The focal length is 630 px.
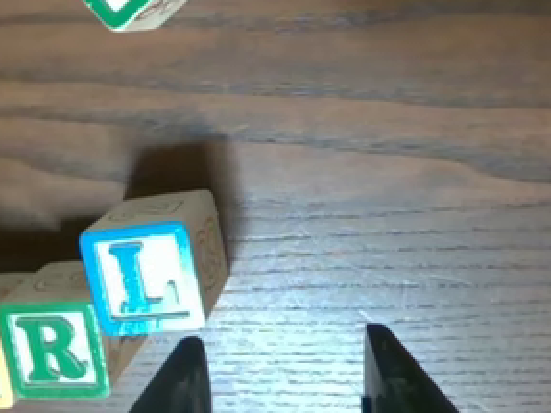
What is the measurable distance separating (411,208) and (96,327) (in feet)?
0.308

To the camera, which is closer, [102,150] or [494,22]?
[494,22]

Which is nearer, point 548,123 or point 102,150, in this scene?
point 548,123

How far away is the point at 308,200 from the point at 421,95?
4.4cm

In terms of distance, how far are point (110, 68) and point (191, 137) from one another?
31 millimetres

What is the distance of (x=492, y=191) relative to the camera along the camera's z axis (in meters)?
0.176

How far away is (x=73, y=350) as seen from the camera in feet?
0.572

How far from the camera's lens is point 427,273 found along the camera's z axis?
0.609ft

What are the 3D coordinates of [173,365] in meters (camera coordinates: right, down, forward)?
(-0.013, 0.021, 0.084)

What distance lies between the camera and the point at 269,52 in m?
0.173

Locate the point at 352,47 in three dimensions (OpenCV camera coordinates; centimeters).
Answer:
(2.1, -4.4, 16.9)

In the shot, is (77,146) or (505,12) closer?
(505,12)

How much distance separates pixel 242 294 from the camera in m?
0.196

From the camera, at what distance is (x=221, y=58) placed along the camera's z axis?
175 mm

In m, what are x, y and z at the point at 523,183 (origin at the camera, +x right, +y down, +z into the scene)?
(0.069, -0.007, 0.174)

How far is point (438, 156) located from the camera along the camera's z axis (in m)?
0.175

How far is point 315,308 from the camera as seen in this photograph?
0.636 ft

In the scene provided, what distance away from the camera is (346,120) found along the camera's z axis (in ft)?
0.576

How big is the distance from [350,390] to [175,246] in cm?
7.9

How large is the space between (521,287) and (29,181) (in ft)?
0.499

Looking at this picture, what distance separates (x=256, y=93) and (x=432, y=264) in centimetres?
7.2
